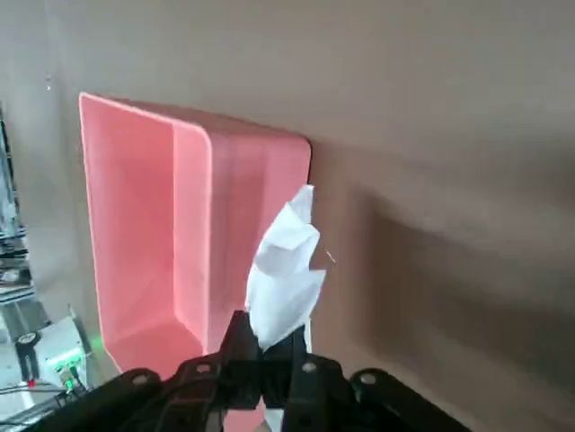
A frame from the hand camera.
Operator: What's the distance from my viewpoint to pixel [356, 183]?
Robot: 0.257 m.
Operator: What's the distance from my viewpoint to pixel [420, 124]?
Robot: 0.216 m.
Operator: What's the distance from my viewpoint to pixel [131, 19]?
Robot: 0.457 m.
